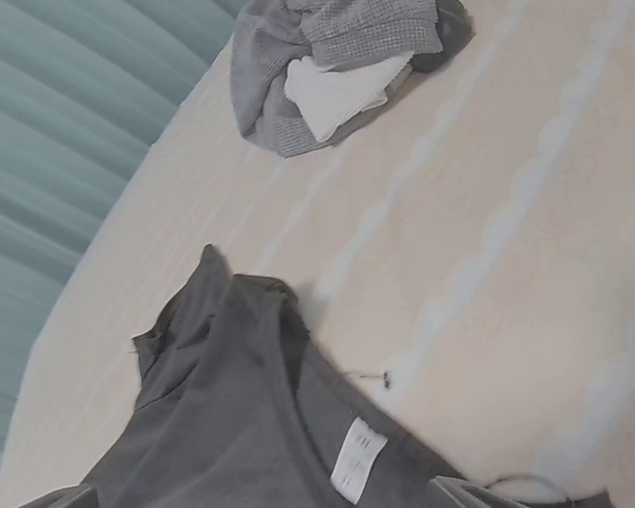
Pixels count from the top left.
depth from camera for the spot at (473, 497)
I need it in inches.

3.0 inches.

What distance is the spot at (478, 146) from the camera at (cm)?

19.8 centimeters.

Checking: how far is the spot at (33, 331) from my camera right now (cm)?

142.2 centimeters.

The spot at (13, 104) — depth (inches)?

41.0 inches.

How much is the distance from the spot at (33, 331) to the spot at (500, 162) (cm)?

197.6 centimeters.

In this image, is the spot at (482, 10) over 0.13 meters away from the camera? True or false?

True.

